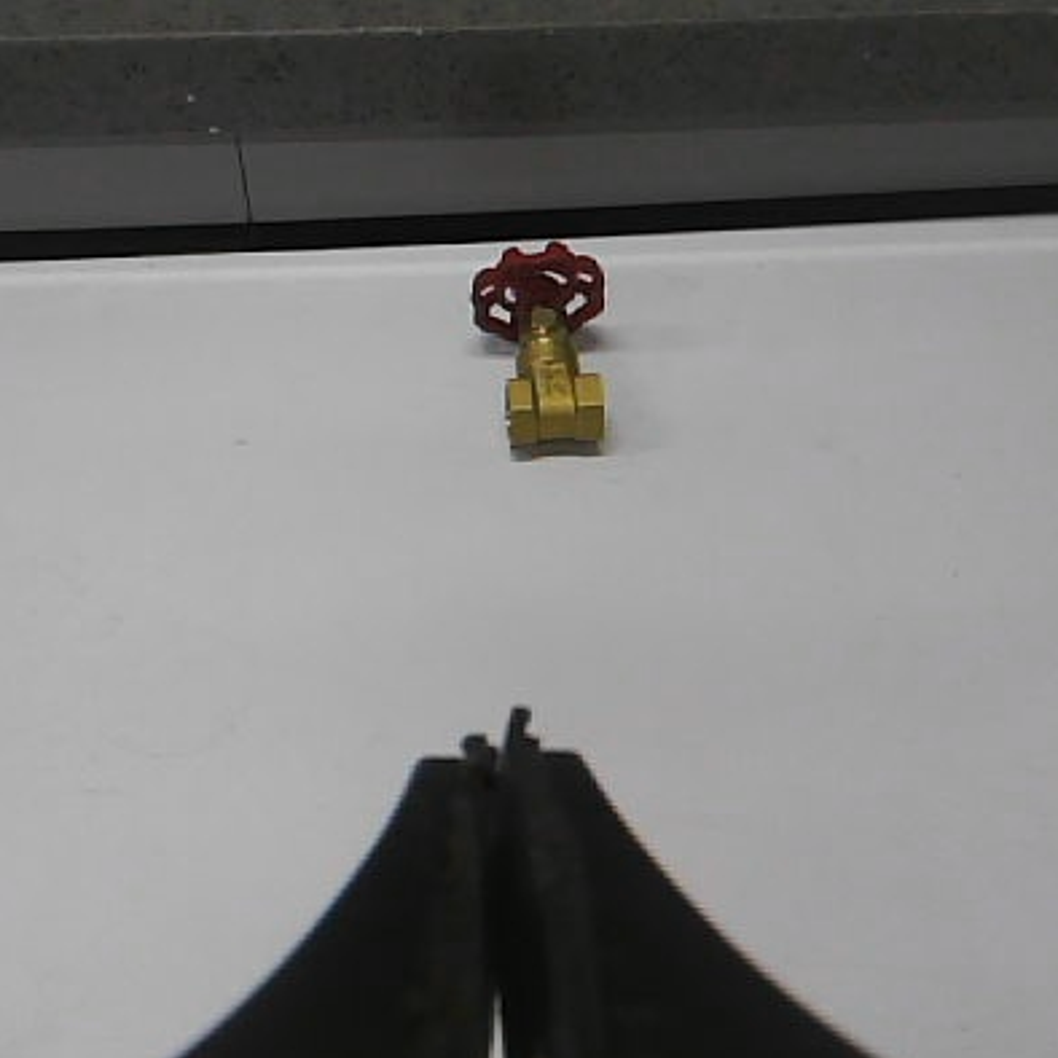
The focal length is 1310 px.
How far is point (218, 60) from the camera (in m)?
0.488
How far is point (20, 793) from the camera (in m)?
0.382
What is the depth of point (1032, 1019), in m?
0.337
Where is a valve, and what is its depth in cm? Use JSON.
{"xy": [538, 296], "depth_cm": 49.0}
